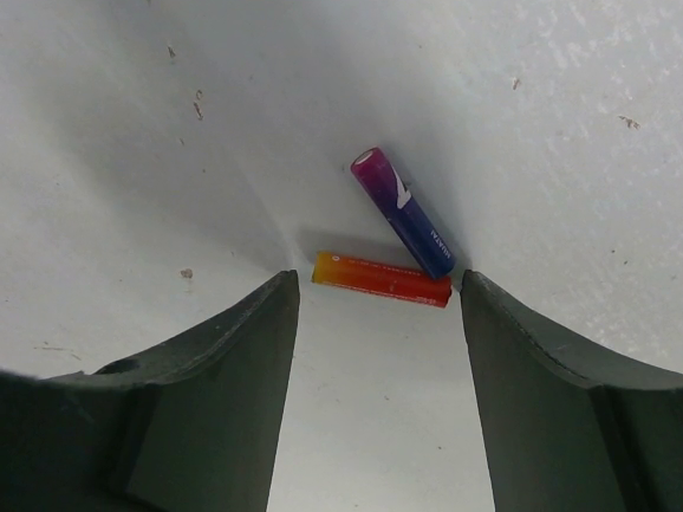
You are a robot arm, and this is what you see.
Query: Guess how far the blue-purple battery at pixel x=373, y=169 is from the lens.
A) 8.8 inches
B) 5.1 inches
C) 26.4 inches
D) 15.2 inches
Result: B
Query: Could you tell me how long the red-orange battery at pixel x=405, y=284 is in the real world?
A) 1.1 inches
B) 0.4 inches
C) 1.7 inches
D) 0.6 inches
Result: C
